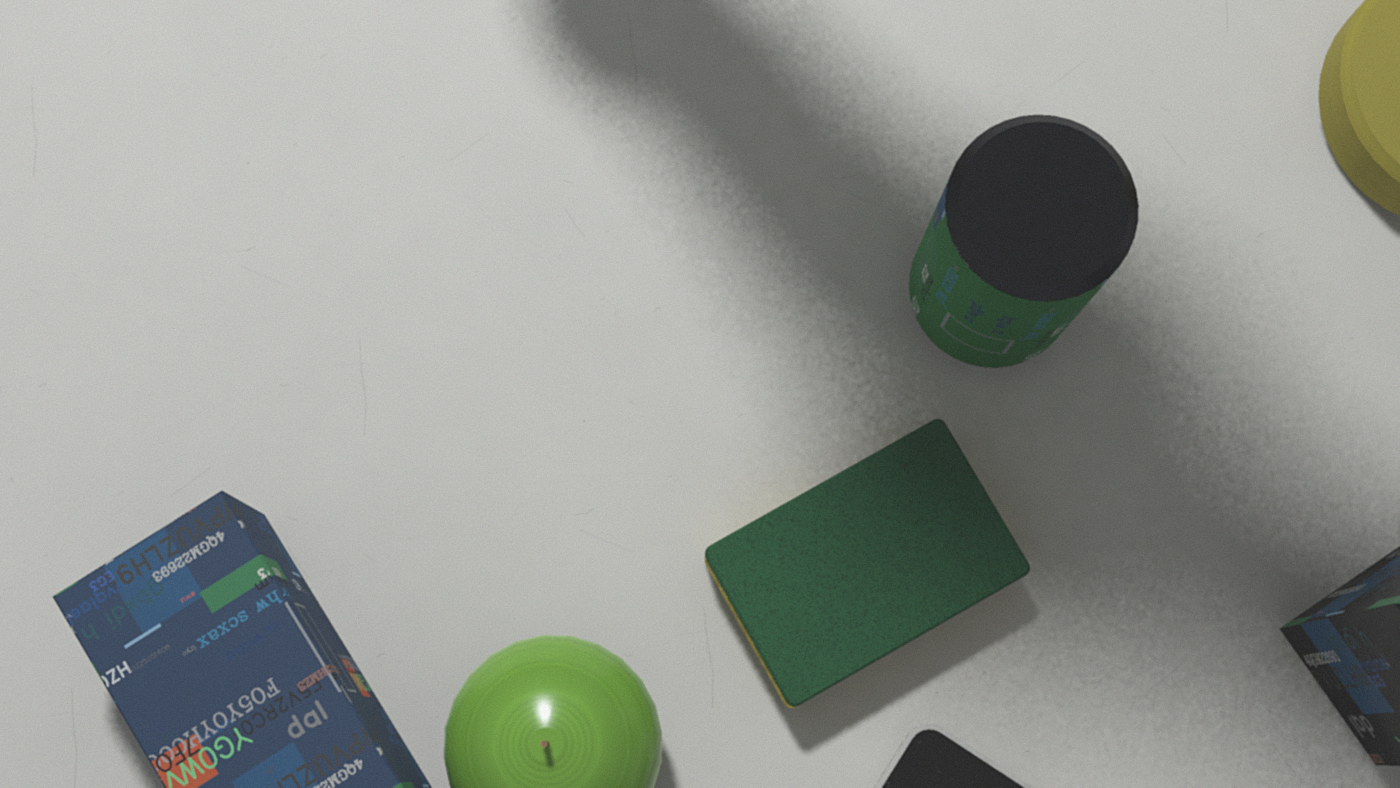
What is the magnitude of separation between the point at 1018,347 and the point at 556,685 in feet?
0.703

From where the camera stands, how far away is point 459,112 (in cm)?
78.5

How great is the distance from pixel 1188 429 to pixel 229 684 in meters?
0.379

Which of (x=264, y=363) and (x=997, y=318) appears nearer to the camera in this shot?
(x=997, y=318)

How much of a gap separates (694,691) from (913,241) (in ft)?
0.656

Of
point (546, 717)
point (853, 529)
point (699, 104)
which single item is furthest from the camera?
point (699, 104)

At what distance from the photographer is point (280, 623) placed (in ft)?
2.217

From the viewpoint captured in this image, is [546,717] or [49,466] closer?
[546,717]

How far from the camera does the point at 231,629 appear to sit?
675 mm

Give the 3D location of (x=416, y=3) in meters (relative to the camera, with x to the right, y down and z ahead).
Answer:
(-0.117, -0.161, 0.794)

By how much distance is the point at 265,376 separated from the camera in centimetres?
76.5

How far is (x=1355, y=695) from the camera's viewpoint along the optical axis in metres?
0.711

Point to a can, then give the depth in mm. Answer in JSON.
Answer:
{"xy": [1022, 239], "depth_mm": 650}

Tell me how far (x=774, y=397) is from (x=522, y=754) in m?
0.182

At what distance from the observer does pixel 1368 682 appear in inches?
27.17

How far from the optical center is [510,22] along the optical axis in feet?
2.600

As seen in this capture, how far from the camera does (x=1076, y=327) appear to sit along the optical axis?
2.524 ft

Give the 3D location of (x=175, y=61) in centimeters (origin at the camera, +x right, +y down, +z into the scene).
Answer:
(-21.5, -13.6, 78.9)
